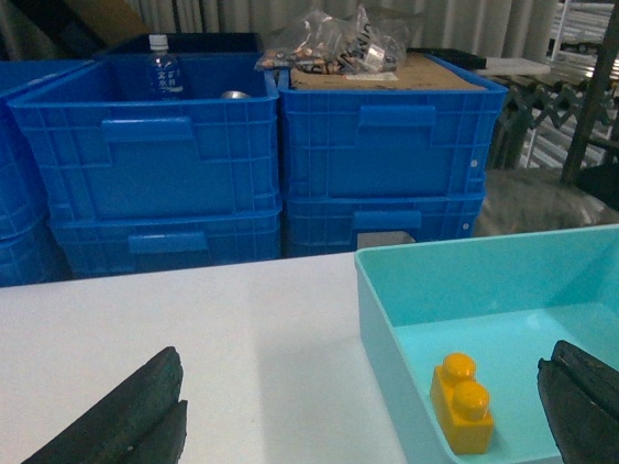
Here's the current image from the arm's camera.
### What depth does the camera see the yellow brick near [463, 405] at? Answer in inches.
12.5 in

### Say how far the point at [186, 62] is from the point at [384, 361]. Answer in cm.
75.5 cm

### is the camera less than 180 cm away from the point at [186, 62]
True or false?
True

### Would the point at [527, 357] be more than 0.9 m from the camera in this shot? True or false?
False

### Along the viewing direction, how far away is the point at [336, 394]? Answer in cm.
40.1 cm

